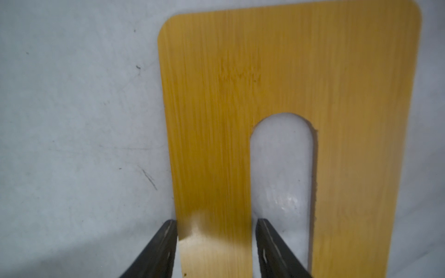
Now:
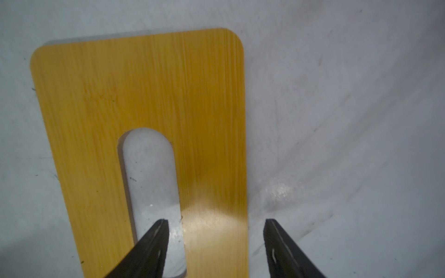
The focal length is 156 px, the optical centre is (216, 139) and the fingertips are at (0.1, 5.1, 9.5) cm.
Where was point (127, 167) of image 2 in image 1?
[250, 161]
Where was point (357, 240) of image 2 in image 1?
out of view
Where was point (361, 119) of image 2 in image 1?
out of view
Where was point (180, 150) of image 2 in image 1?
[326, 139]
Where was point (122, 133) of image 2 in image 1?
[259, 119]
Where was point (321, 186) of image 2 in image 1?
out of view
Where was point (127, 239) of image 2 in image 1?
[244, 248]
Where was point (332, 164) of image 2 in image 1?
out of view
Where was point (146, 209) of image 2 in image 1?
[263, 210]
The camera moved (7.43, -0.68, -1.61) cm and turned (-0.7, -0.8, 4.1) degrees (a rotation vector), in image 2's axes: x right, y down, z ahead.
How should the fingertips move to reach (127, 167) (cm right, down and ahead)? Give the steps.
In image 1: (250, 161)
Lens distortion: small
Without the rotation = (250, 161) rotated by (0.7, 0.8, -4.1) degrees = (254, 157)
Parallax in x = 254 − 127 = 127 px
Pixels from centre = 254 − 216 = 38 px
Depth = (focal length × move right − pixels from centre × move ahead) / parallax = (156 × 7.43 − 38 × (-1.61)) / 127 = (1159.08 − (-61.18)) / 127 = 1220.26 / 127 = 9.6 cm
Right of the camera = (x − centre x) × depth / focal length = (127 − 216) × 9.6 / 156 = -5.5 cm
Down from the camera = (y − centre y) × depth / focal length = (167 − 139) × 9.6 / 156 = 1.7 cm
Offset = (right, down, depth) − fingertips = (-5.5, 1.7, 9.6) − (0.1, 5.1, 9.5) = (-5.6, -3.4, 0.1) cm
Between the fingers? no
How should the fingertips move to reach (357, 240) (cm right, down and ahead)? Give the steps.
In image 1: out of view, so can't triangulate
Estimated depth ≈ 10.7 cm
Right of the camera ≈ 9.7 cm
Down from the camera ≈ 6.5 cm
Offset = (right, down, depth) − fingertips = (9.7, 6.5, 10.7) − (0.1, 5.1, 9.5) = (9.6, 1.4, 1.2) cm
Between the fingers? no
